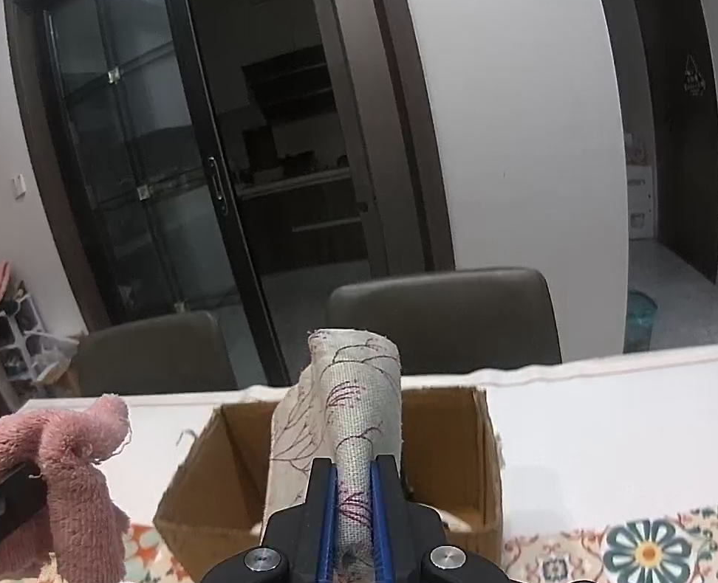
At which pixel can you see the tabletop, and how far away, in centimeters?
(640,433), 43.8 centimeters

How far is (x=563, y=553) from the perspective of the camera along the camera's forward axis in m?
0.326

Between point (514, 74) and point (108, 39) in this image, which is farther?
point (108, 39)

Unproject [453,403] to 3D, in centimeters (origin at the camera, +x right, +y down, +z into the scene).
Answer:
(7.6, 8.9, 35.2)

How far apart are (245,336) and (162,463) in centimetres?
127.1

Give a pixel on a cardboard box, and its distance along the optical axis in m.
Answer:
[212, 492], 0.343 m

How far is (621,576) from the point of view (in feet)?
0.926

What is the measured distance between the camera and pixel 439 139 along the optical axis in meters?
1.296

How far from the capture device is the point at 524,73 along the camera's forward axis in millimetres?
1173

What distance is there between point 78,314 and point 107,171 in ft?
2.115

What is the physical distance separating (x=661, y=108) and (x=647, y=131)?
0.890ft

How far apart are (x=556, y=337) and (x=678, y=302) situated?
2.089m

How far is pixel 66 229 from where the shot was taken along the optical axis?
1.656 m

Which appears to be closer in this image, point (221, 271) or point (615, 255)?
point (615, 255)

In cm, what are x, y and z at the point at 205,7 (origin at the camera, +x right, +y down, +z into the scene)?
(-117.5, -229.3, 295.8)

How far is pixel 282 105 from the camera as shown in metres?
3.426

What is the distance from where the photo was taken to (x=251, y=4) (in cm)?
302.4

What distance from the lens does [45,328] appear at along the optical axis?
70.97 inches

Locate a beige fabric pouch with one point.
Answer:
(356, 404)

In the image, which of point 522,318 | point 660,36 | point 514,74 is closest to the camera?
point 522,318
